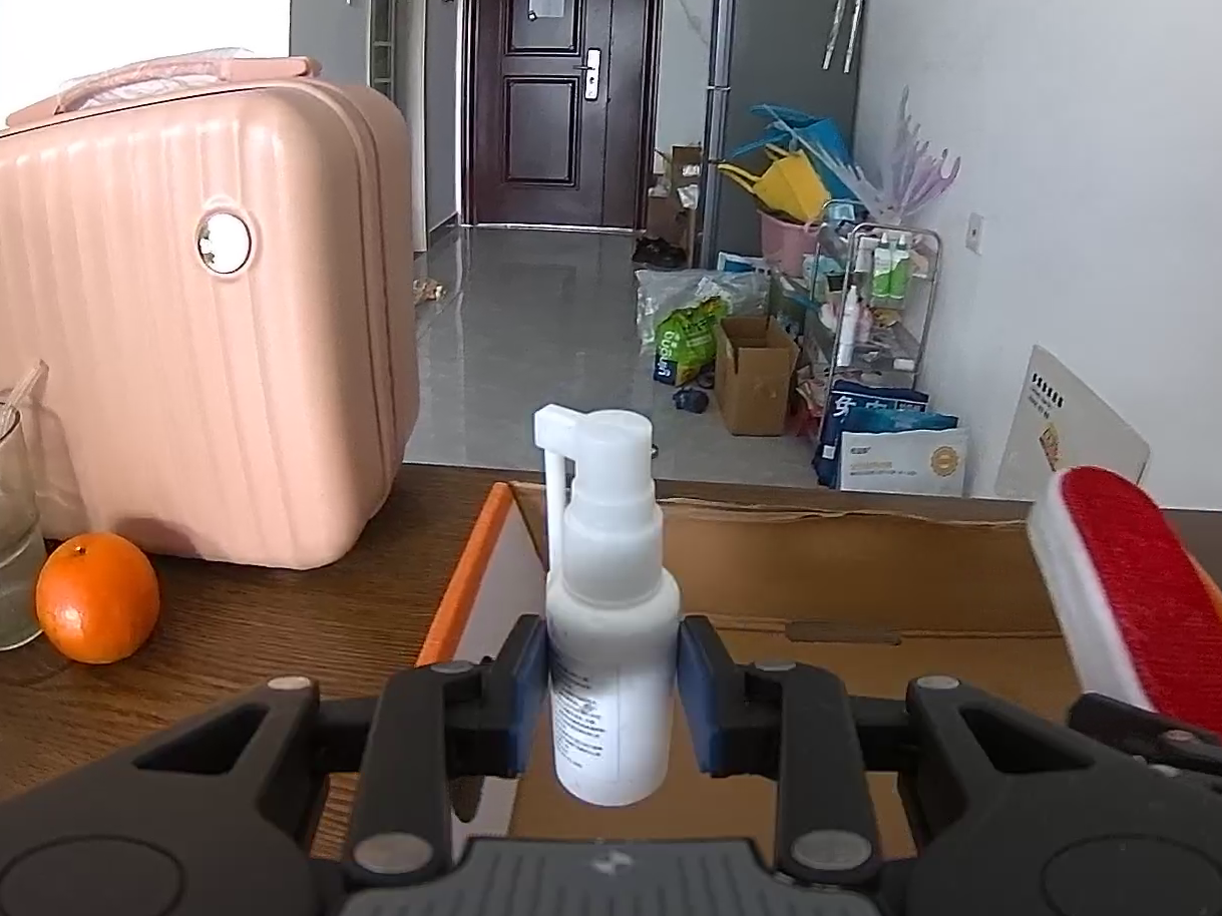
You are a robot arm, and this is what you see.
Sliding the camera sideways to get the open cardboard box at 871,560 out of the shot quickest, which way should it move, right or left? Answer: left
If this photo were rotated 90 degrees clockwise, would the pink suitcase at 149,325 end up nearer the top or bottom? Answer: top
